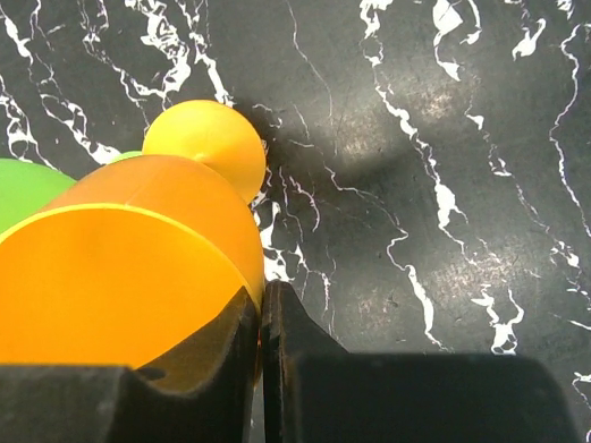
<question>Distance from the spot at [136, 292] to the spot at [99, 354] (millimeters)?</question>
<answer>approximately 27 millimeters</answer>
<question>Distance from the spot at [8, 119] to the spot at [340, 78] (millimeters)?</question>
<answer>approximately 255 millimeters</answer>
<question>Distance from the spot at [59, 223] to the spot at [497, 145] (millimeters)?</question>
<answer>approximately 240 millimeters</answer>
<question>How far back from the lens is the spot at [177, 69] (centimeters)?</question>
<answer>approximately 30 centimeters</answer>
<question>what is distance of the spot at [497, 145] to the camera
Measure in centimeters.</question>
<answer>approximately 27 centimeters</answer>
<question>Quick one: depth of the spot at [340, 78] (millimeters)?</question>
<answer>approximately 283 millimeters</answer>
